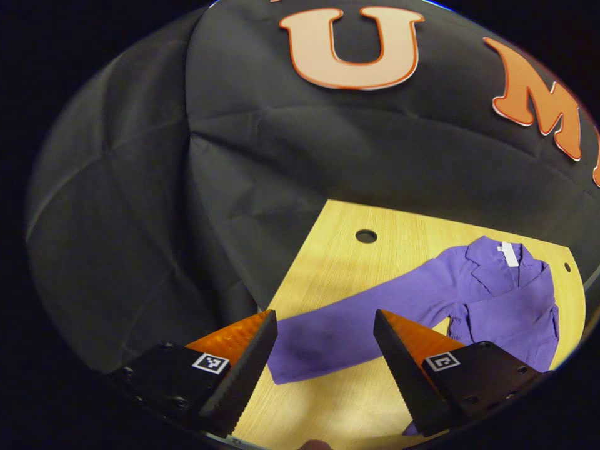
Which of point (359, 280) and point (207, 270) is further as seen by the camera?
point (207, 270)

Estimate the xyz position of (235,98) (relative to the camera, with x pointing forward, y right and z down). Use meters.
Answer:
(0.441, -0.195, -0.406)

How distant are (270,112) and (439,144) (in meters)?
0.436

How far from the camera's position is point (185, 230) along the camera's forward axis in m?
0.613

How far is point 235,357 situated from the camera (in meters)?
0.075

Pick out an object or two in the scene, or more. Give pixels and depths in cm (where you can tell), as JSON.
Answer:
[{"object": "light wooden table", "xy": [353, 262], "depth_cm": 38.4}, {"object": "black cloth wall", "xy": [297, 156], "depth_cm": 55.0}, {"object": "purple long-sleeved garment", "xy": [497, 294]}]

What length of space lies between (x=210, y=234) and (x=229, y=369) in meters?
0.681

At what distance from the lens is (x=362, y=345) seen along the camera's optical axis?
239mm

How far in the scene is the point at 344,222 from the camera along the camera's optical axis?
495 mm

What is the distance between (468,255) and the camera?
1.103 feet

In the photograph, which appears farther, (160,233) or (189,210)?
(189,210)

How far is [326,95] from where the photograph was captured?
371 millimetres

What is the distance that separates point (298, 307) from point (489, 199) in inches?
23.67

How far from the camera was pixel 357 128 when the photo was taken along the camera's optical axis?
0.416 meters

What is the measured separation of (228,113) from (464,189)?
2.380ft

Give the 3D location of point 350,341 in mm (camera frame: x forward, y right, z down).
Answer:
(248, 71, 201)

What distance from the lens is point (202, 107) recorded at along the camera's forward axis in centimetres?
48.0

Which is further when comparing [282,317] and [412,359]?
[282,317]
